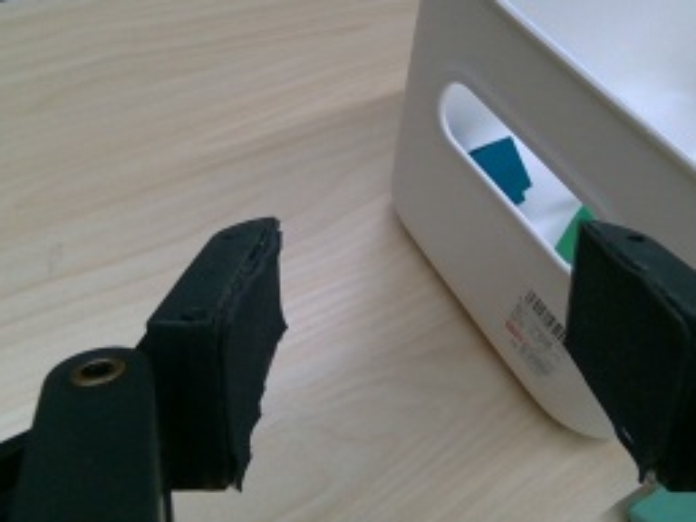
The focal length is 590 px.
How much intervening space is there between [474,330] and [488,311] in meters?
0.03

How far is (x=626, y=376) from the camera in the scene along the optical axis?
0.08 meters

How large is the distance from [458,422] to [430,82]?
138mm

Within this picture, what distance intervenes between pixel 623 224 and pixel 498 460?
0.12m

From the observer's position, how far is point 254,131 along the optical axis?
1.099ft

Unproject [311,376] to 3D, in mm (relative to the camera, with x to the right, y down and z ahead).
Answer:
(-15, 49, 255)

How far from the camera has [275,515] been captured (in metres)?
0.22

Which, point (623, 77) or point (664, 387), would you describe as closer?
point (664, 387)

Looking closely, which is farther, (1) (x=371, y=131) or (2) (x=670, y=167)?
(1) (x=371, y=131)

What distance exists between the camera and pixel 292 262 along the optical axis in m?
0.29

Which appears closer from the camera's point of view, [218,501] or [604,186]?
[604,186]

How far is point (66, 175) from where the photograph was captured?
307mm

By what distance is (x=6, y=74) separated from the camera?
346 millimetres

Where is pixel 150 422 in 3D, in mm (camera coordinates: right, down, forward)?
(-20, 16, 60)

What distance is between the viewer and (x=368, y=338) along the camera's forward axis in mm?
267

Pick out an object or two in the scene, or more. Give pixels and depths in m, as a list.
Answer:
- bin wall [482, 248]: 0.229 m

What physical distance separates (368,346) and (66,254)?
5.77 inches

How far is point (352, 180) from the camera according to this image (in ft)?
1.05
